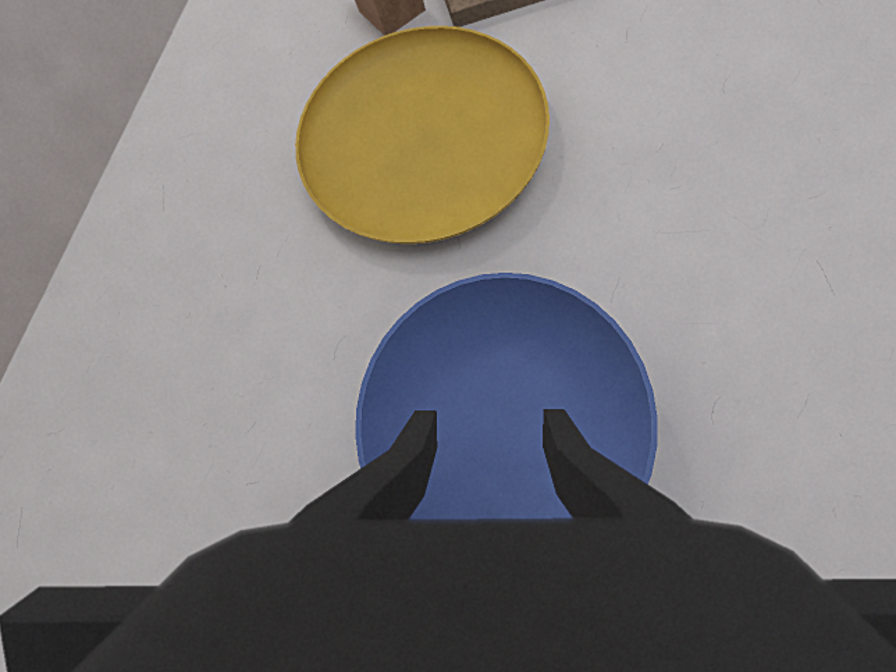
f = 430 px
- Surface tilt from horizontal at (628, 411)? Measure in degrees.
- 51 deg
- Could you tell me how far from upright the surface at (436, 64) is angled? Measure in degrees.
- 76 deg
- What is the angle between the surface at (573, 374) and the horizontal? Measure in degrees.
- 27 deg
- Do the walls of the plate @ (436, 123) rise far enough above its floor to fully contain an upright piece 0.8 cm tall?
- yes
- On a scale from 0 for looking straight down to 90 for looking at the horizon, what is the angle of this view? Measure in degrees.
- 17 deg
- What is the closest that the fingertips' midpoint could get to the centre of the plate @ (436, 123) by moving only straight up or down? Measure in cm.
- 21.2 cm
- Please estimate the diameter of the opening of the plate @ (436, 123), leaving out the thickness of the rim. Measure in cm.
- 17.3 cm
